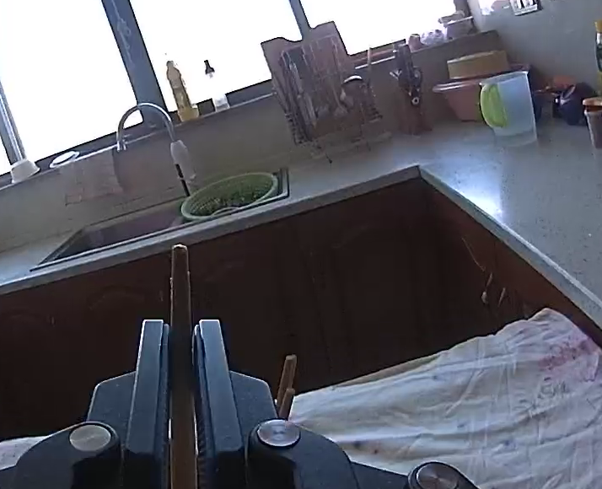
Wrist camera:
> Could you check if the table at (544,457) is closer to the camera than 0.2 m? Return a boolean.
False
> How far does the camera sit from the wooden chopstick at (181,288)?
0.13 m
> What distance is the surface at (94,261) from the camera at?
1.33 m
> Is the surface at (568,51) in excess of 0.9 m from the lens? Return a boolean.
True
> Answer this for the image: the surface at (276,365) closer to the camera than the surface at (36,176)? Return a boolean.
True
